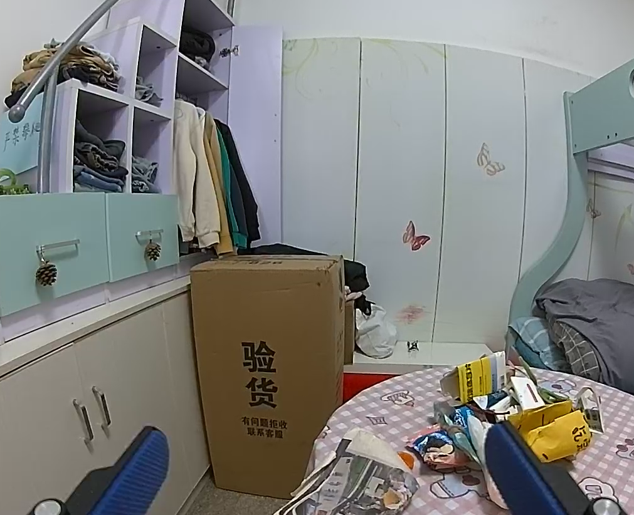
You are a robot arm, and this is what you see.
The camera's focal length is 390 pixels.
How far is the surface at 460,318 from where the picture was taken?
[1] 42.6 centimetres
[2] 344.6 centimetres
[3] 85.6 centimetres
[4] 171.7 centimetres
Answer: 4
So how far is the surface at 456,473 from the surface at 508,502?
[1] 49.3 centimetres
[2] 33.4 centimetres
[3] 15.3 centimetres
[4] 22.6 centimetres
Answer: 2
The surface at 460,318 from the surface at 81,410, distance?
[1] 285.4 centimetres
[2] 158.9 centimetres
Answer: 2
